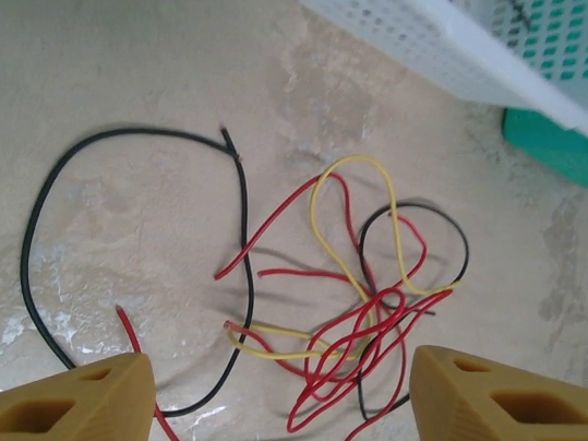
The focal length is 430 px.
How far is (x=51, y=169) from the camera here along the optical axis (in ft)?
0.622

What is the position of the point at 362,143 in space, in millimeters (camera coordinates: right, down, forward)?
(49, -55, 307)

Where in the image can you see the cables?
(355, 325)

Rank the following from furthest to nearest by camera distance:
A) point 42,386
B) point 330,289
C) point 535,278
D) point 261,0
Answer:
1. point 535,278
2. point 330,289
3. point 261,0
4. point 42,386

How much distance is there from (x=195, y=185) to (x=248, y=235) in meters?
0.045

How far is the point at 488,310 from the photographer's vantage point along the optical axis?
42.8 centimetres

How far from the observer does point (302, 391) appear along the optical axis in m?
0.291

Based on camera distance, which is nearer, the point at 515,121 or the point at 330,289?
the point at 330,289

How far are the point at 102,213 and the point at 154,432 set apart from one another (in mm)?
123

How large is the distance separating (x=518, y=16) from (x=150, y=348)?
37.2cm

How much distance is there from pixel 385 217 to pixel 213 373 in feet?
0.552

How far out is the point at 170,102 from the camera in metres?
0.221

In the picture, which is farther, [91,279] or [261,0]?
[261,0]

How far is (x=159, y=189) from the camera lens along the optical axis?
221 mm

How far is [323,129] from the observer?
0.284 meters

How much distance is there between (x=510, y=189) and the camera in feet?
1.425

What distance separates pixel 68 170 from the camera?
194mm

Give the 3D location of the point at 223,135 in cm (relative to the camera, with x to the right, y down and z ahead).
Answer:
(-4.1, -4.8, 24.0)
